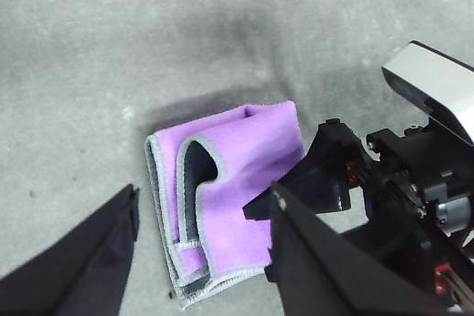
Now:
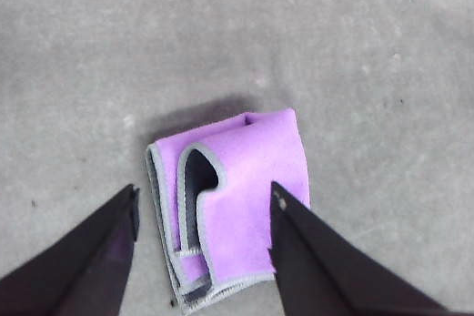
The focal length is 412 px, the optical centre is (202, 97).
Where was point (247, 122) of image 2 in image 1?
[246, 114]
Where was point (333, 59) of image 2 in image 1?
[334, 52]
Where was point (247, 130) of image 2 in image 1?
[247, 122]
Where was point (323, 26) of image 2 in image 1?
[324, 19]
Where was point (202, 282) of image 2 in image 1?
[201, 274]
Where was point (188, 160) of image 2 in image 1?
[188, 152]
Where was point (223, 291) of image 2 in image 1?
[221, 284]
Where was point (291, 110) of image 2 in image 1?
[291, 103]
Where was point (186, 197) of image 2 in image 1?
[186, 189]
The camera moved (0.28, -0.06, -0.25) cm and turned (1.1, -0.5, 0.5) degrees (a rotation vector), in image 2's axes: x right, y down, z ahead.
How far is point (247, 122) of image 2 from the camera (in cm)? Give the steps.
Same point in image 1: (246, 114)
Lens distortion: small
Corrected for the turn = (246, 114) rotated by (-1.1, 0.5, -0.5) degrees = (250, 122)
Disparity in x = 250 − 247 = 3 px, too small to triangulate
Depth ≈ 34.5 cm
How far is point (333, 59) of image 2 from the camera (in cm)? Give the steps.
Same point in image 1: (334, 52)
Lens distortion: small
Corrected for the turn = (334, 52) rotated by (-1.1, 0.5, -0.5) degrees = (337, 59)
Disparity in x = 337 − 333 = 4 px, too small to triangulate
Depth ≈ 41.0 cm
